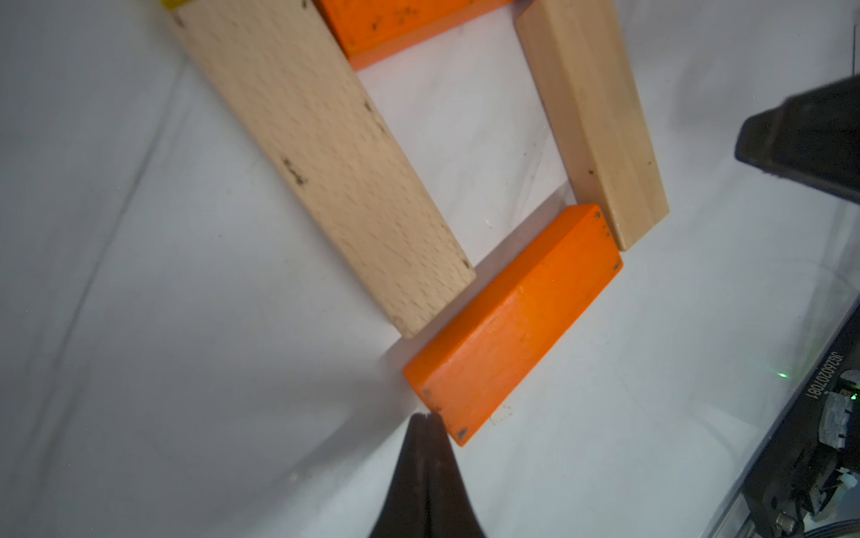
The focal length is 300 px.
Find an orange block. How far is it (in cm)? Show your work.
Location: (479, 357)
Opposite edges: (431, 409), (609, 230)
Size in pixels = sqrt((609 - 431)**2 + (409 - 230)**2) = 252 px
Actual size ~ 8.7 cm
Depth = focal length * actual size / size in pixels = 300 * 8.7 / 252 = 10.4 cm
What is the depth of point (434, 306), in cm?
8.9
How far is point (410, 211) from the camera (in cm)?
8.3
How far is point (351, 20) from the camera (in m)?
0.074
